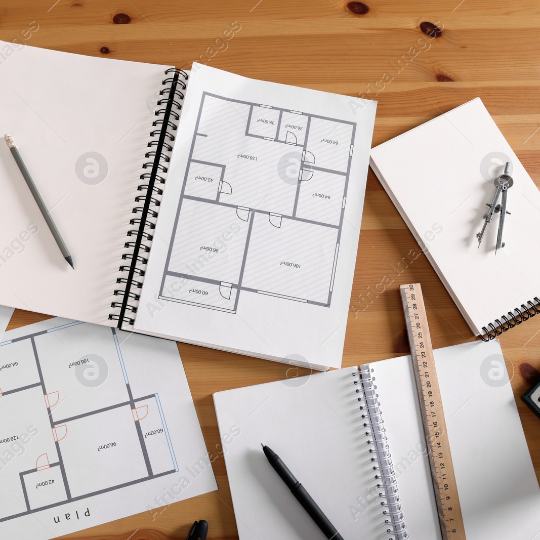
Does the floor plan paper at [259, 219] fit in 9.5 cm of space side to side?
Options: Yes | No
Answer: No
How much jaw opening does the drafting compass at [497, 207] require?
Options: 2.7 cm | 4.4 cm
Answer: 2.7 cm
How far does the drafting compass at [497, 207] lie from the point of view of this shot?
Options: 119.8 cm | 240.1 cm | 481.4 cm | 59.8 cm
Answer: 59.8 cm
